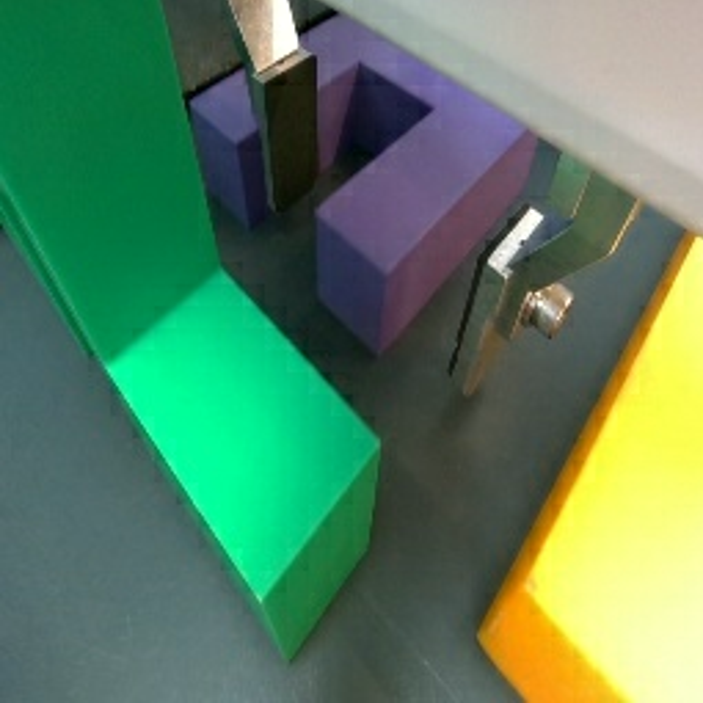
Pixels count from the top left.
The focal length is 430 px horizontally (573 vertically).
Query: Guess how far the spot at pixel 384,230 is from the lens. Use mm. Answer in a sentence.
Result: Along the camera's viewing axis, the spot at pixel 384,230 is 132 millimetres out.
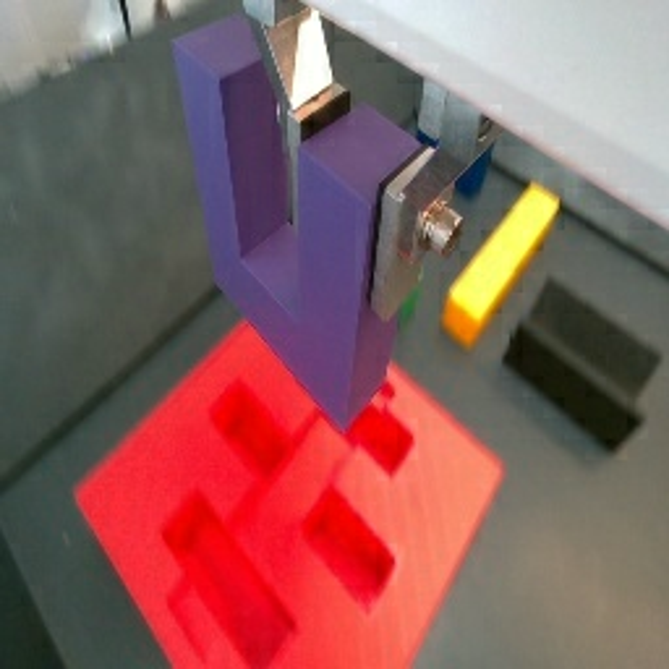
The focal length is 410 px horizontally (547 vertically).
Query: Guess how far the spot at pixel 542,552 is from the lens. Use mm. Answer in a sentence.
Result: Along the camera's viewing axis, the spot at pixel 542,552 is 340 millimetres out.
